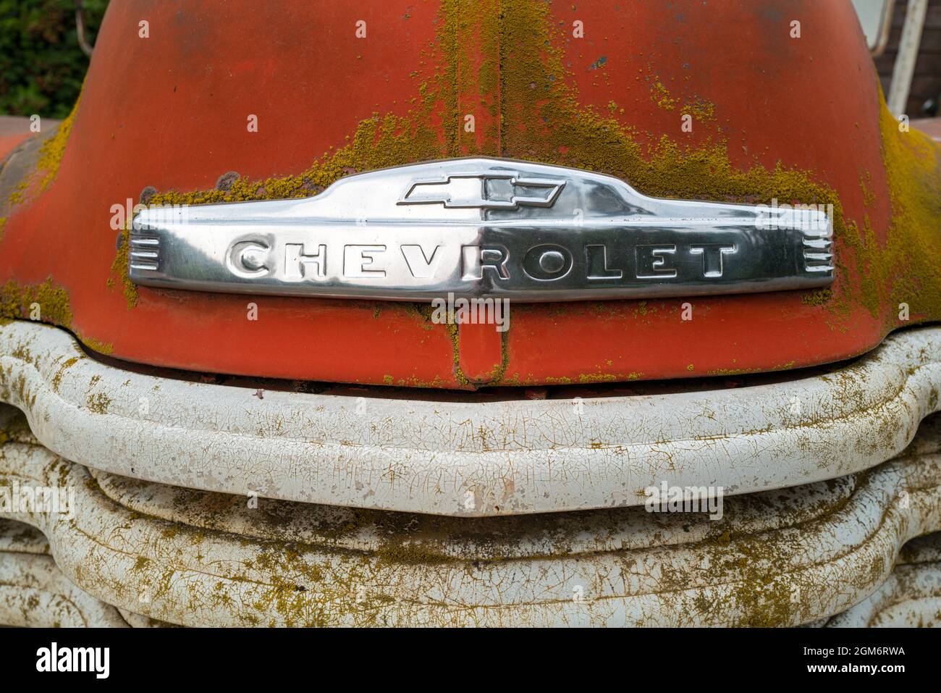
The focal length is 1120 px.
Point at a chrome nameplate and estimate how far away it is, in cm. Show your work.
Location: (483, 237)
Opposite edges: (134, 237), (828, 243)
Size in the image = √((828 - 134)² + (243 - 237)²) = 694 px
Real size ≈ 47.5 cm
Distance = focal length × real size / size in the image = 1120 × 47.5 / 694 = 76.7 cm
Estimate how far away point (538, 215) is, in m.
0.76
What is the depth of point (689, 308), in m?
0.80
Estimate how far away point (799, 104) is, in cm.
83.9
